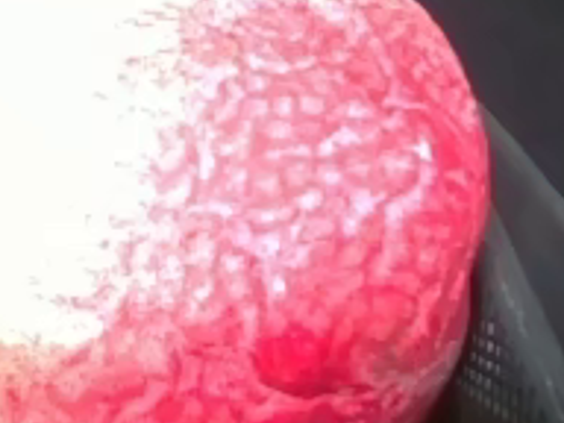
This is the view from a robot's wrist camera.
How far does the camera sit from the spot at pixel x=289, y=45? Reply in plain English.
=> The camera sees the spot at pixel x=289, y=45 at a depth of 3.3 inches.
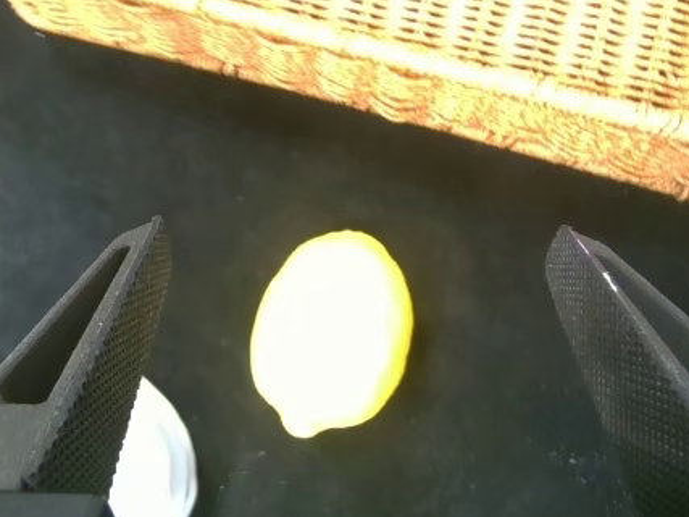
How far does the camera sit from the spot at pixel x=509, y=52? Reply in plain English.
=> The camera sees the spot at pixel x=509, y=52 at a depth of 10.0 inches.
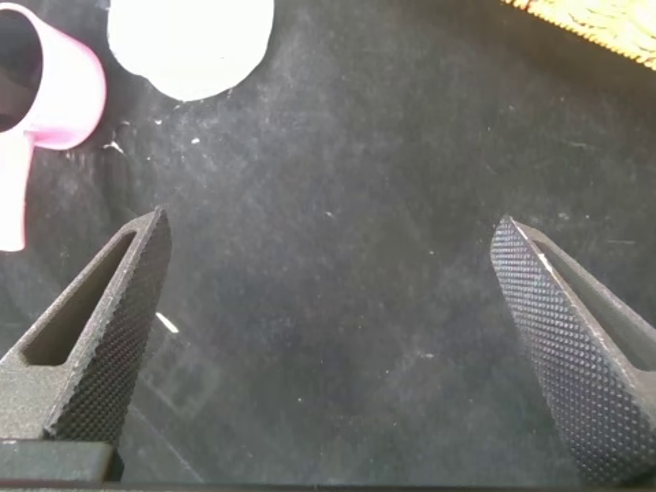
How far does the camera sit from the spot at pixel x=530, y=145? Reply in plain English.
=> The camera sees the spot at pixel x=530, y=145 at a depth of 9.0 inches.
